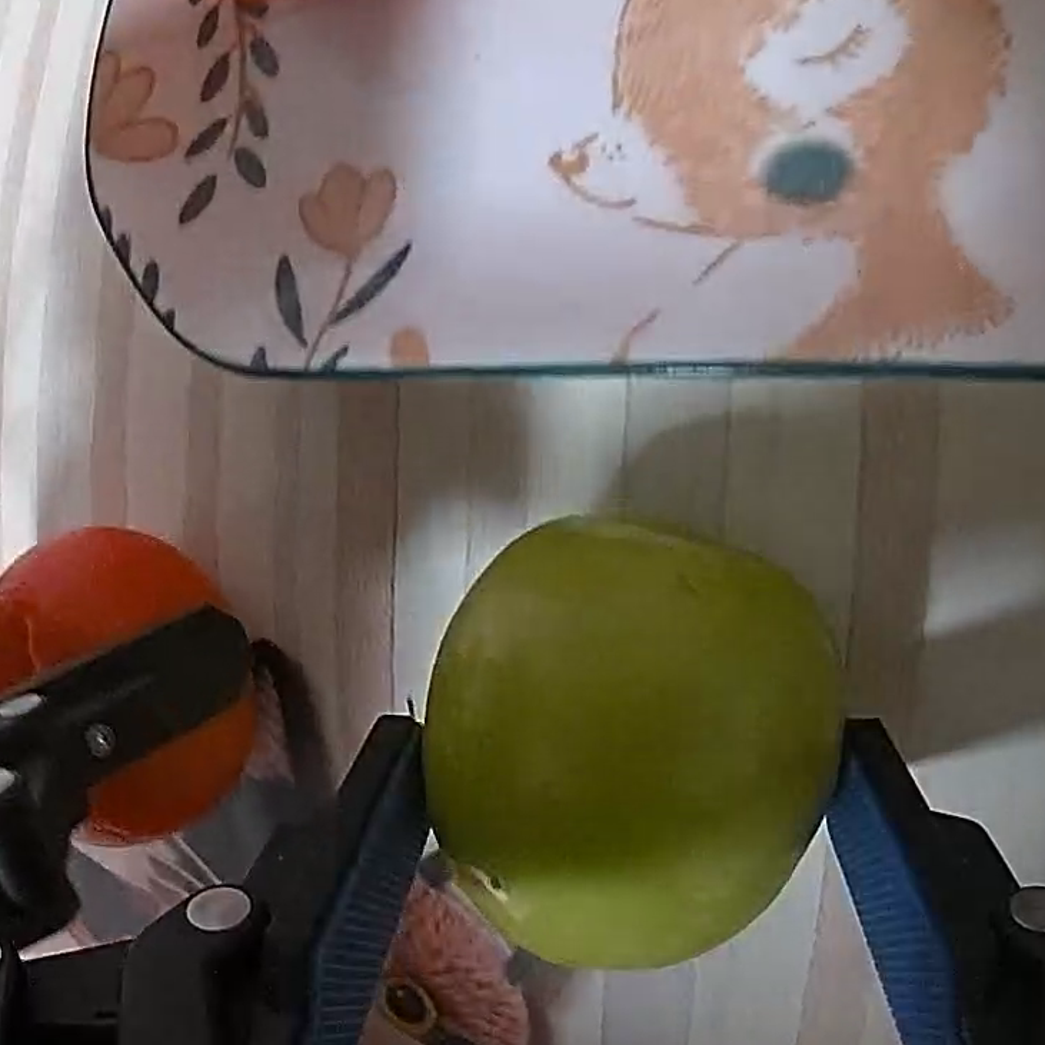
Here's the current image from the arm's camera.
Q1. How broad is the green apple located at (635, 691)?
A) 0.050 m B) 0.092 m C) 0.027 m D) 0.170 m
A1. A)

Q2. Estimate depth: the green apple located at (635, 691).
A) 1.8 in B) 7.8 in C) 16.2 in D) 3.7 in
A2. D)

